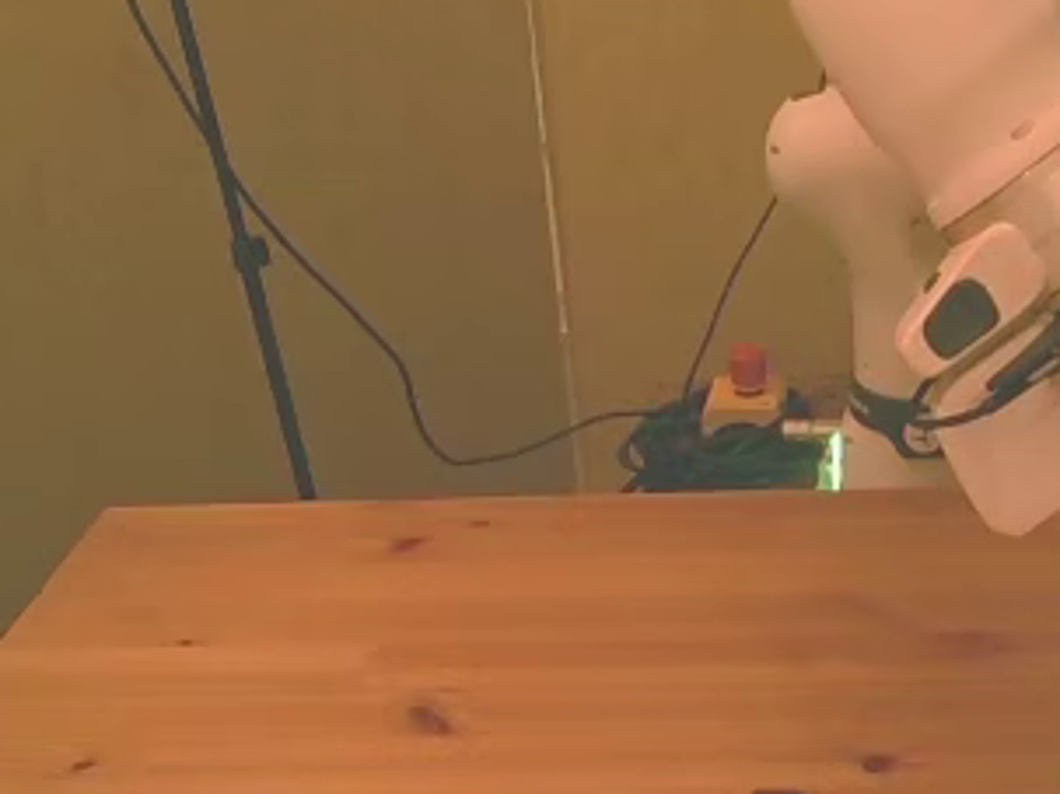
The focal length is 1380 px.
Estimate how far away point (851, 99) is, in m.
0.55
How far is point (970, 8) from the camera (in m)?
0.51
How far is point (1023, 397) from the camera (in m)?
0.58
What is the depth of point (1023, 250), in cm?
53.9
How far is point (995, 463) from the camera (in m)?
0.58
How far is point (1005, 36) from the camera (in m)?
0.52
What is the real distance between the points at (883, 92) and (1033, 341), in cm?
11.4
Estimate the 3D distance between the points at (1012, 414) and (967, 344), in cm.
4.1
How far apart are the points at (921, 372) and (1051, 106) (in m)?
0.11
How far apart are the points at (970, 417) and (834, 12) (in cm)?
16.8
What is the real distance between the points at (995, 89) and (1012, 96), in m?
0.007
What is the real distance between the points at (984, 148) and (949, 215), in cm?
3.1
